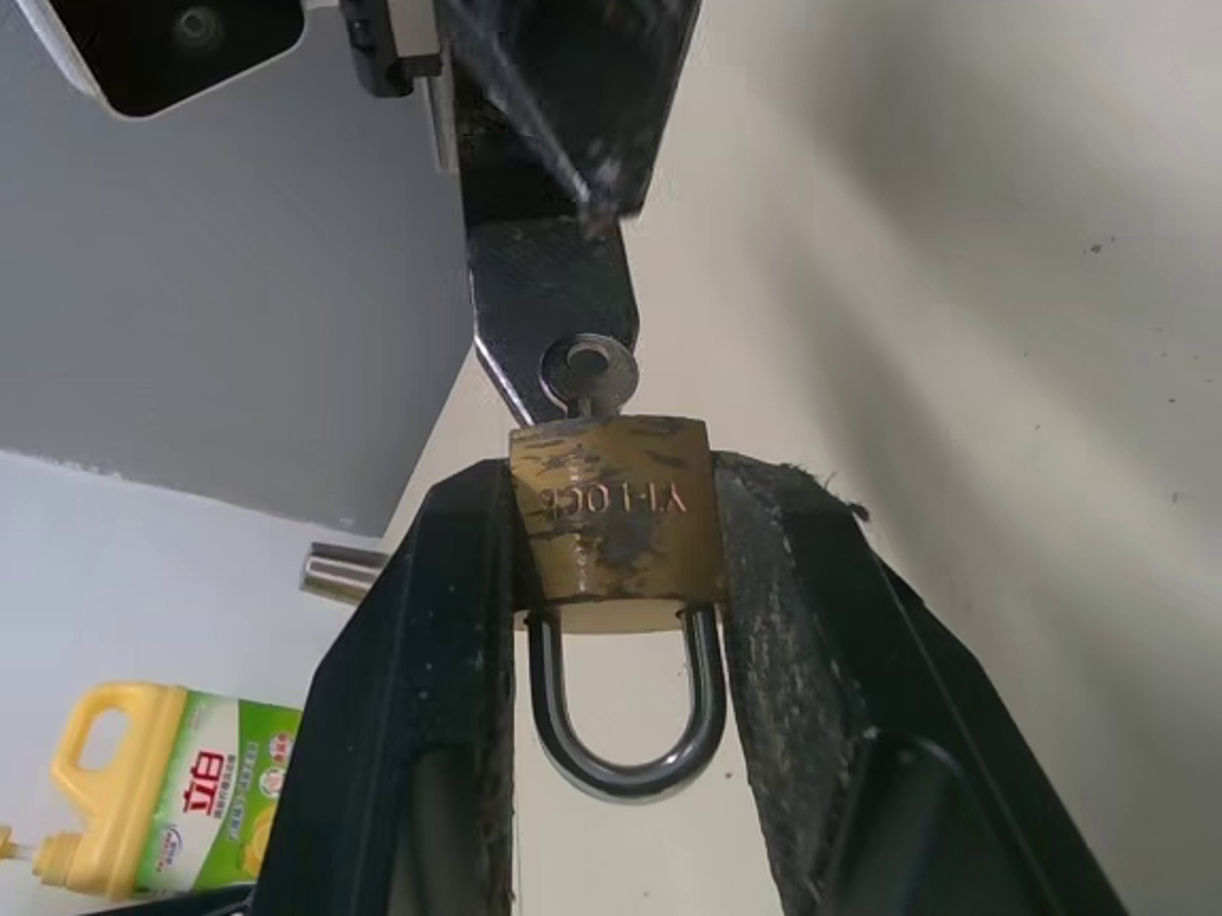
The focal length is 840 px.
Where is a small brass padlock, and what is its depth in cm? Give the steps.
Pixel: (615, 492)
Edge pixels: (614, 418), (626, 800)
Apparent size = sqrt((626 - 614)^2 + (800 - 418)^2) = 382 px
Actual size ≈ 4.1 cm
Distance = focal length * actual size / apparent size = 840 * 4.1 / 382 = 9.0 cm
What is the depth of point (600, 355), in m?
0.119
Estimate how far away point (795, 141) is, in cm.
27.0
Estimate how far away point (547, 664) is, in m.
0.091
